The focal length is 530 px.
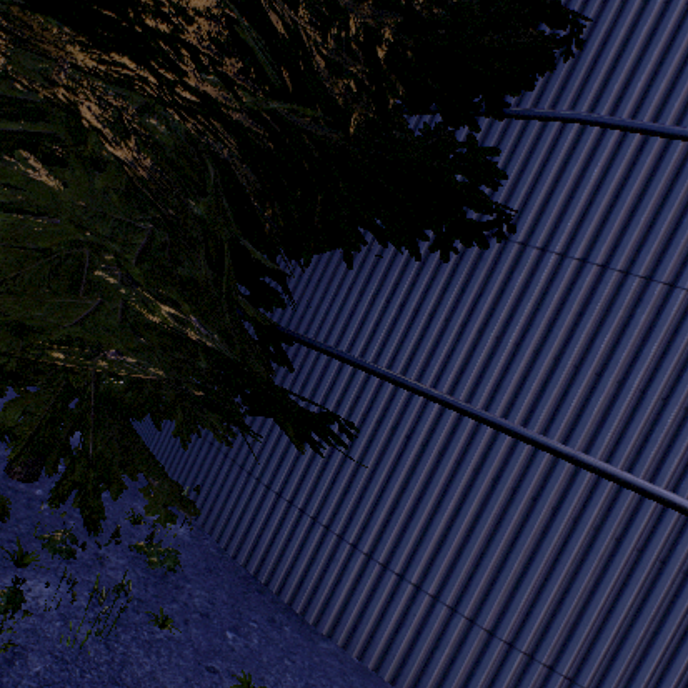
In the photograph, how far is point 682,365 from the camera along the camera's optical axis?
201 inches

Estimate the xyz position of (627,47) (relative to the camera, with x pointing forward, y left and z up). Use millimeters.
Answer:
(5941, -2706, 2849)

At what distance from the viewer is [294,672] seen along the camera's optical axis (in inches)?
174

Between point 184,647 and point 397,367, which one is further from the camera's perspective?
point 397,367

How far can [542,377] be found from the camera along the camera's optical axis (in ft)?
17.7

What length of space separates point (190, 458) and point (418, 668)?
396 centimetres

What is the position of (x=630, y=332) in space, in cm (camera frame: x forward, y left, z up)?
(526, -256, 6)

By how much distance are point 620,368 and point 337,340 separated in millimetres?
2868

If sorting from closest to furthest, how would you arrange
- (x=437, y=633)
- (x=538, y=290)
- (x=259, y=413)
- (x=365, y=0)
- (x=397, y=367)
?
1. (x=365, y=0)
2. (x=437, y=633)
3. (x=538, y=290)
4. (x=397, y=367)
5. (x=259, y=413)

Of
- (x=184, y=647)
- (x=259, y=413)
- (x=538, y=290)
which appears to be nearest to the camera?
(x=184, y=647)

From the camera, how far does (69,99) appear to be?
2394mm

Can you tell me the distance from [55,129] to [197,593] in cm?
426

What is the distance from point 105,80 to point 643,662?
650 cm

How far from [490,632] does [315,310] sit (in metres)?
4.01

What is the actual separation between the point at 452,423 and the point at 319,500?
1705 mm

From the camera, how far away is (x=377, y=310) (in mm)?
6309

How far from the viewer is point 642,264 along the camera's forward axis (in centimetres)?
538

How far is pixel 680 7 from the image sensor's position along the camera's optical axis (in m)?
5.87

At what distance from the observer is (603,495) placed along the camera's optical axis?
5.01 m

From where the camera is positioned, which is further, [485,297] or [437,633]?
[485,297]

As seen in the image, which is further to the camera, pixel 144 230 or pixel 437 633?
pixel 437 633

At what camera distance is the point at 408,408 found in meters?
5.76

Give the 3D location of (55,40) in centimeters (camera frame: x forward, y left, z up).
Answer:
(322, 176, 182)
